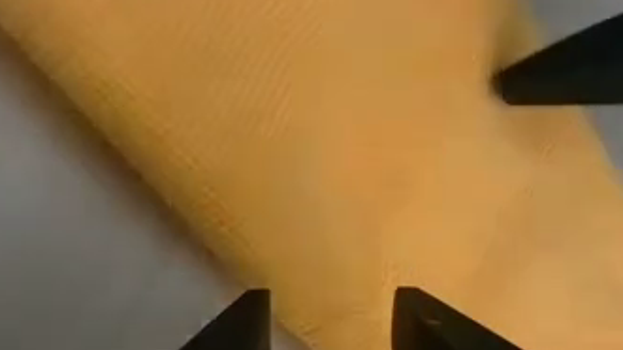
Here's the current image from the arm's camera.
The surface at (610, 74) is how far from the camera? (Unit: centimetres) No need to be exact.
14 cm
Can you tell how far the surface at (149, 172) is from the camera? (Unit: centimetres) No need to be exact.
10 cm
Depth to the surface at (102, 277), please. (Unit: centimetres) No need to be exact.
9 cm
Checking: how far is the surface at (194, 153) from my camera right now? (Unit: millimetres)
104 mm
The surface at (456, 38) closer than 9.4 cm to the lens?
no
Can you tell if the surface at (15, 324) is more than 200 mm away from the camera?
no
